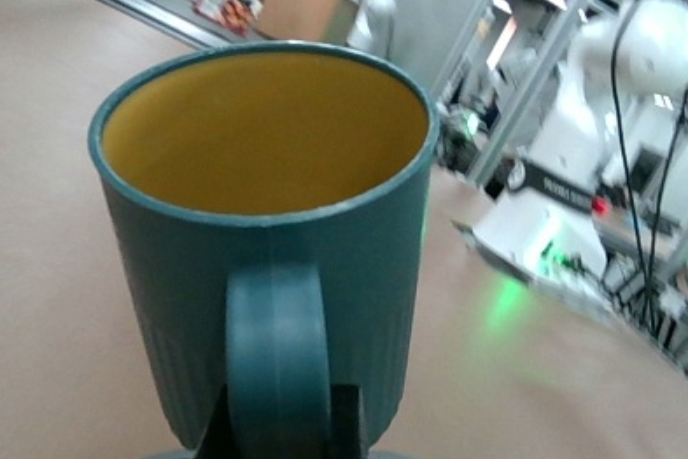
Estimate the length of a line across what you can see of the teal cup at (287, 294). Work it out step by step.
True span ≈ 6.6 cm
Opposite edges: (141, 335), (418, 258)
Span in pixels = √((418 - 141)² + (335 - 258)²) = 288 px
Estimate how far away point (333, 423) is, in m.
0.140
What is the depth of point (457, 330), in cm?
62.3
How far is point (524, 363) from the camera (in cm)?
62.7
